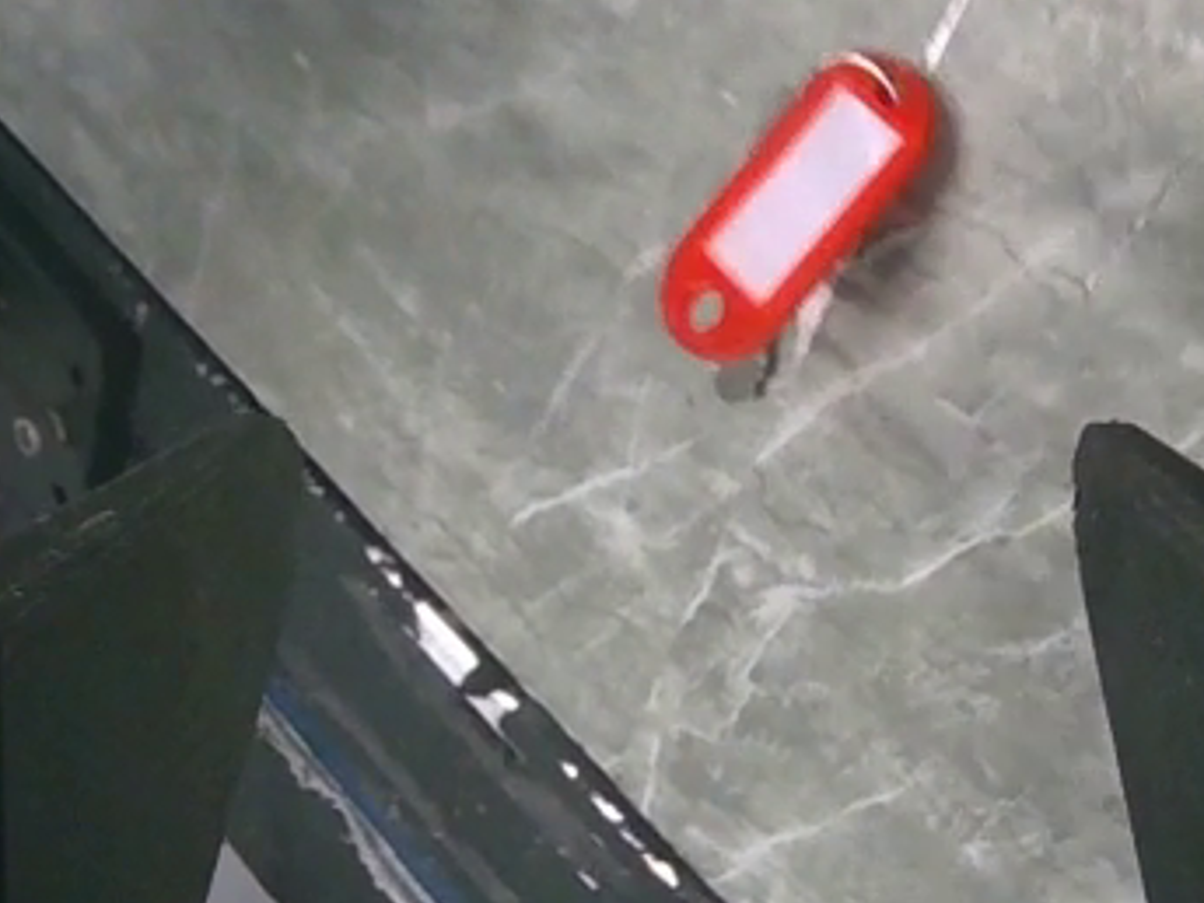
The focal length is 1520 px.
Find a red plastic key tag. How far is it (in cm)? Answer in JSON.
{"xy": [848, 141], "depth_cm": 20.4}
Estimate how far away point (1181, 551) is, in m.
0.11
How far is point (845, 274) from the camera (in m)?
0.22
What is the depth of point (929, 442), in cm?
21.8
